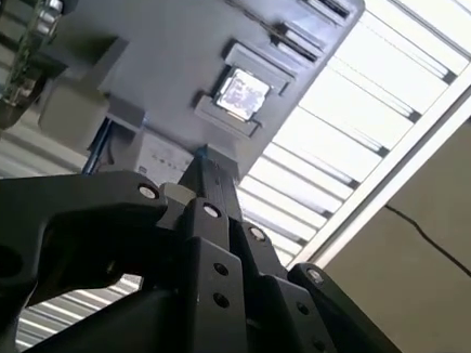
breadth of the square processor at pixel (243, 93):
3.5 cm.
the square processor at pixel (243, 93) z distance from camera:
33.8 cm.
